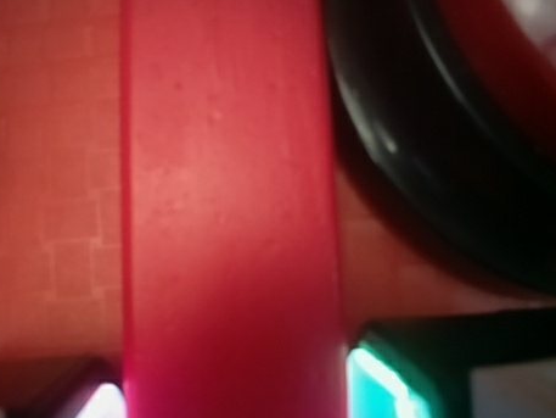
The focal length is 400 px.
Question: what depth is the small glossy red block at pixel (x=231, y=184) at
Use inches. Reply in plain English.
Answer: The estimated depth of the small glossy red block at pixel (x=231, y=184) from the camera is 2.1 inches.

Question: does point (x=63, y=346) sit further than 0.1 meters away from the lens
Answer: nope

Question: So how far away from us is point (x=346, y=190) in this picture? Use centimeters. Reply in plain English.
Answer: The range from the camera to point (x=346, y=190) is 6.8 centimeters.

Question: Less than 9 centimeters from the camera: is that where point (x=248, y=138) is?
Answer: yep

